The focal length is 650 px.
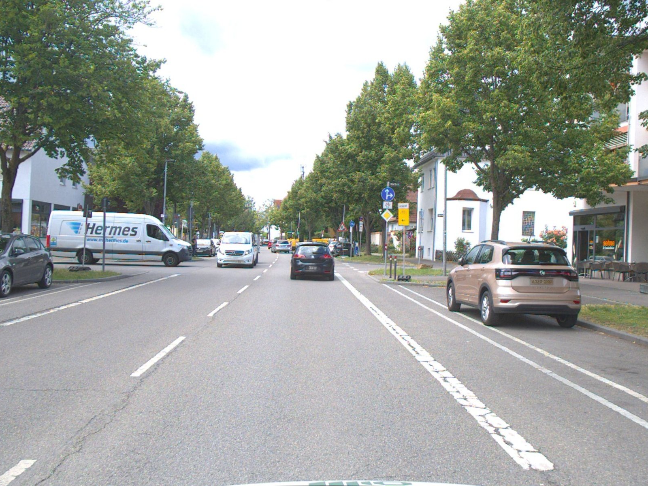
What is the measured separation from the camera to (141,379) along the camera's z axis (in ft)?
23.2

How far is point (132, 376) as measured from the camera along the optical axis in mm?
7211

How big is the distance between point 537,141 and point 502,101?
7.78 feet

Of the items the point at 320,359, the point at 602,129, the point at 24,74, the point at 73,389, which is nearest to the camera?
the point at 73,389

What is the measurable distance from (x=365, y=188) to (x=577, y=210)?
17812 mm

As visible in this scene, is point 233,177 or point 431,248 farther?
point 233,177

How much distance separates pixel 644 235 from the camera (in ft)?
91.1

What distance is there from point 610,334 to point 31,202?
134ft

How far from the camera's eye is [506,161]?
67.5 ft

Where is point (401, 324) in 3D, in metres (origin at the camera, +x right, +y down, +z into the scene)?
(1.47, 1.45, 12.27)

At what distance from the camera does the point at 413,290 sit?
20.5 meters

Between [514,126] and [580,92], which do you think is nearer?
[580,92]

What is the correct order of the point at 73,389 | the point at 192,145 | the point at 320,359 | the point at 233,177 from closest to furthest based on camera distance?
1. the point at 73,389
2. the point at 320,359
3. the point at 192,145
4. the point at 233,177

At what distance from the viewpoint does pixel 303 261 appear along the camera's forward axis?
24.7m

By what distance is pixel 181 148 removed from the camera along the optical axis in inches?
1633

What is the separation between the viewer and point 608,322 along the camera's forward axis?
501 inches

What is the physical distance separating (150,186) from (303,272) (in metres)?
22.6

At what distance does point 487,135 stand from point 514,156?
2293 millimetres

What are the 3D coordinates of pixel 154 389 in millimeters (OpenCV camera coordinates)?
(-1736, 1422, 6705)

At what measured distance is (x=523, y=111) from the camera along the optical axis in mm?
22239

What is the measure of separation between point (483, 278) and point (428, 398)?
6858 mm

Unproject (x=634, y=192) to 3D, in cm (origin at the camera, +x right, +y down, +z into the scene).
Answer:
(1322, -205, 2775)

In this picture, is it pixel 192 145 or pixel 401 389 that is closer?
pixel 401 389
